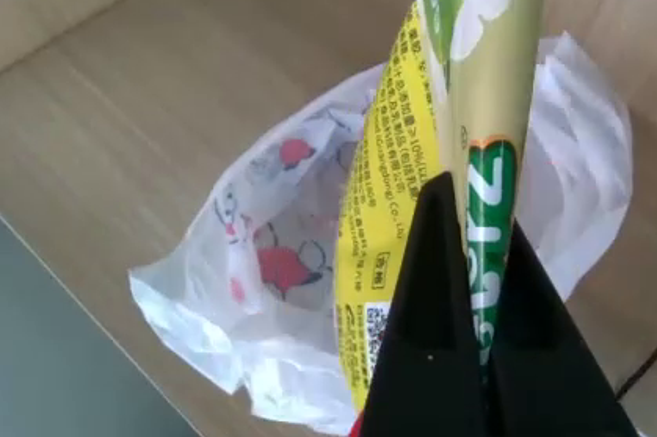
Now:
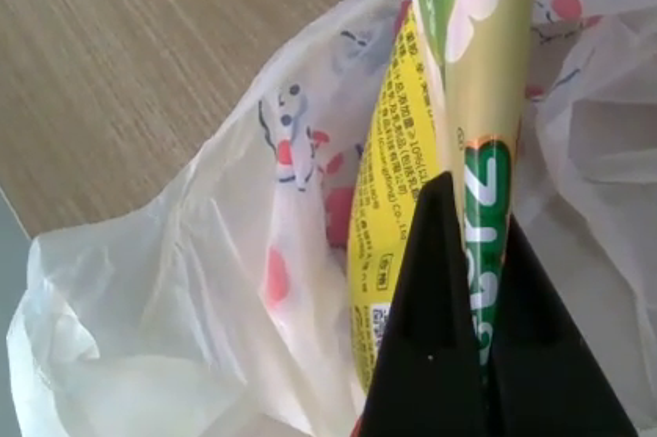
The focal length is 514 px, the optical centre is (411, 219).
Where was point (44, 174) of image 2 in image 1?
[73, 250]
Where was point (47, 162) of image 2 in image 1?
[74, 242]
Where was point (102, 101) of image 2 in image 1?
[106, 202]
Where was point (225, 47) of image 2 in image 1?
[182, 163]
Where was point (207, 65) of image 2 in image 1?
[172, 174]
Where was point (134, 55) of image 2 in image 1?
[123, 173]
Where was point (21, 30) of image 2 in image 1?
[43, 165]
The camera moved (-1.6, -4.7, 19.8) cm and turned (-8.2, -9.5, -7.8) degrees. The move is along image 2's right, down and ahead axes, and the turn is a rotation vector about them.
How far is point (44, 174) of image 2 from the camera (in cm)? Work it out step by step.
Match in image 1: (73, 250)
Lens distortion: small
With the camera's turn undone = (73, 250) rotated by (8.2, 9.5, 7.8) degrees = (186, 140)
Parallax in x = 186 − 44 = 142 px
Pixels from centre = 186 − 411 = -225 px
Depth = (focal length × move right − pixels from centre × move ahead) ÷ parallax = (514 × (-1.6) − (-225) × 19.8) ÷ 142 = (-822.4 − (-4455)) ÷ 142 = 3632.6 ÷ 142 = 25.6 cm
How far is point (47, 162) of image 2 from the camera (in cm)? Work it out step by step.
Match in image 1: (74, 242)
Lens distortion: small
With the camera's turn undone = (74, 242) rotated by (8.2, 9.5, 7.8) degrees = (187, 133)
Parallax in x = 187 − 47 = 140 px
Pixels from centre = 187 − 411 = -224 px
Depth = (focal length × move right − pixels from centre × move ahead) ÷ parallax = (514 × (-1.6) − (-224) × 19.8) ÷ 140 = (-822.4 − (-4435.2)) ÷ 140 = 3612.8 ÷ 140 = 25.8 cm
